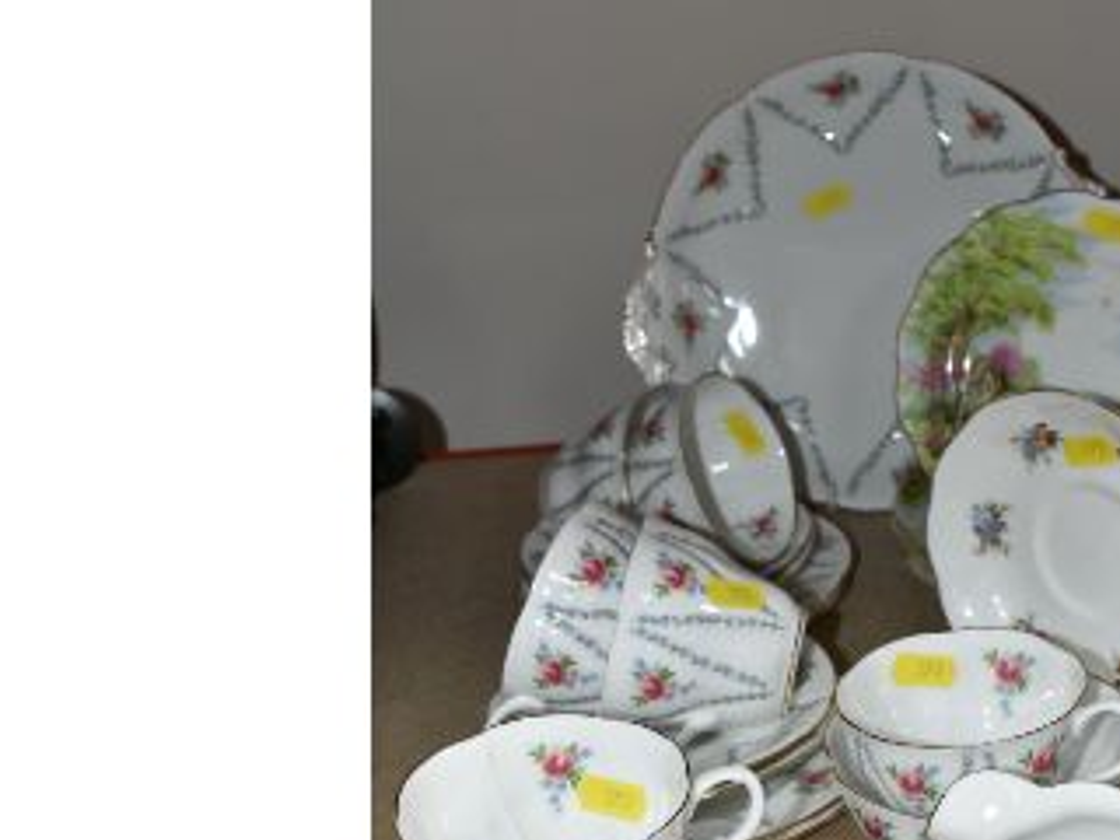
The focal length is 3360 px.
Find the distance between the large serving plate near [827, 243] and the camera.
approx. 1.51 metres
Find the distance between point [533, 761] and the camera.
approx. 1.11 metres
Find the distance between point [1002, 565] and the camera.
approx. 1.33 metres
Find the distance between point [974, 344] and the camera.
approx. 1.41 metres
